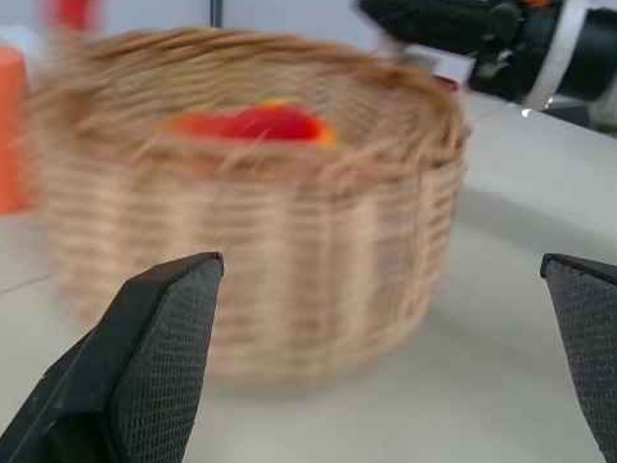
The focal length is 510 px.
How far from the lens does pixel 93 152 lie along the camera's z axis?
17.0 cm

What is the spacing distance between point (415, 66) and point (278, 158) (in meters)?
0.129

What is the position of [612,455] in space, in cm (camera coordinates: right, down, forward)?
(4.9, 3.6, 7.8)

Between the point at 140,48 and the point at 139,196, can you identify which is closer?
the point at 139,196

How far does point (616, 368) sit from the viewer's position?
7.6 cm

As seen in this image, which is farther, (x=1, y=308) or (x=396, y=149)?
(x=1, y=308)

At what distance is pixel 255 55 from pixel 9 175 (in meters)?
0.171

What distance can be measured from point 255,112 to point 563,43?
0.508ft

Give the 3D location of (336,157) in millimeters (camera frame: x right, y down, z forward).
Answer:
(9, -23, 161)

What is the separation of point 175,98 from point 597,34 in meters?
0.216

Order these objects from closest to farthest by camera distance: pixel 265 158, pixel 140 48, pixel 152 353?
pixel 152 353 < pixel 265 158 < pixel 140 48

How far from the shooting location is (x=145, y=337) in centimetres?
6.9

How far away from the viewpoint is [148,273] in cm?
8.9

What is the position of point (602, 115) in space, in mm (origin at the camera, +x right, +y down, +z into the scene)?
(138, -55, 230)

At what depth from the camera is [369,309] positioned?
0.193m

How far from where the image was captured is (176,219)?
169 mm

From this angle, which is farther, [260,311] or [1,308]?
[1,308]

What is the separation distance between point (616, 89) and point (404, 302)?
13.9cm

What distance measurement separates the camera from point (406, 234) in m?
0.183

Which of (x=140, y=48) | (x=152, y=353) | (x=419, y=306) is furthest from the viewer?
(x=140, y=48)

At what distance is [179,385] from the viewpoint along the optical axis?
0.264 ft

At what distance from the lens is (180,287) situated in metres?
0.083

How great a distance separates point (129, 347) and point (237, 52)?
0.266 metres
